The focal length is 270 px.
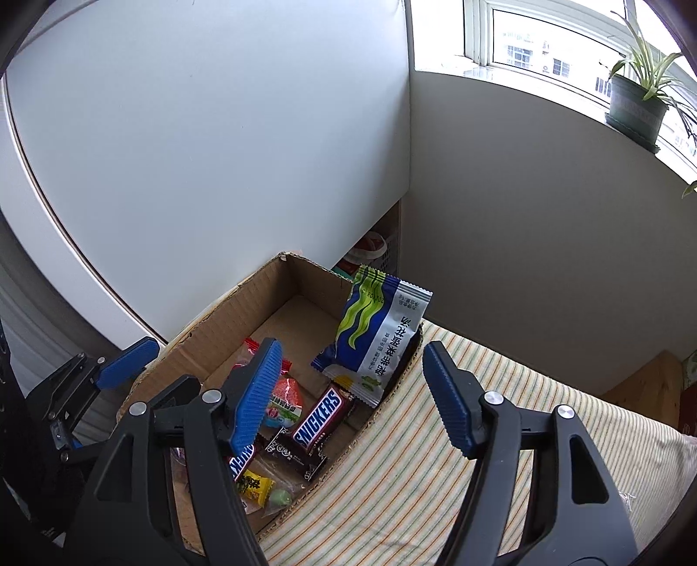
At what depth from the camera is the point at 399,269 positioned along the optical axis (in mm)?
902

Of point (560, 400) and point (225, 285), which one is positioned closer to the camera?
point (560, 400)

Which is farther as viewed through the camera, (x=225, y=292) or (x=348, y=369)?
(x=225, y=292)

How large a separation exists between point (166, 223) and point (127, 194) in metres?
0.055

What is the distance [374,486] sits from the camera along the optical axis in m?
0.169

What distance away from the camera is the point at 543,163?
0.397 metres

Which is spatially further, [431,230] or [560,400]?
[431,230]

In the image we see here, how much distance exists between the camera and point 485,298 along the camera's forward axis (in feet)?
2.399

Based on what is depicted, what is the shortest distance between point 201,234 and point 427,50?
60.1cm

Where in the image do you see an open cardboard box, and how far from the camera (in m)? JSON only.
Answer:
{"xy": [244, 300], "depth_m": 0.250}

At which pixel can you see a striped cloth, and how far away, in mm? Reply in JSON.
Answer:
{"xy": [435, 456], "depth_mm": 180}

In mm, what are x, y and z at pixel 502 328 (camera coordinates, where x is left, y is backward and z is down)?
(-497, -762, 175)

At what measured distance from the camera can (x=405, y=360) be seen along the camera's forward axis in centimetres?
20.0

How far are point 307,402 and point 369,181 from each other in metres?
0.411

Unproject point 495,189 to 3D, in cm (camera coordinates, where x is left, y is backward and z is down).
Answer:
(-32.1, -50.8, -18.9)

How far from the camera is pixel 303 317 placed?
0.928ft

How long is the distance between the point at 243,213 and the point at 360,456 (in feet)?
0.930

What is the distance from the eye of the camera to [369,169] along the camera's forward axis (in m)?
0.477

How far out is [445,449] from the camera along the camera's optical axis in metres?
0.182
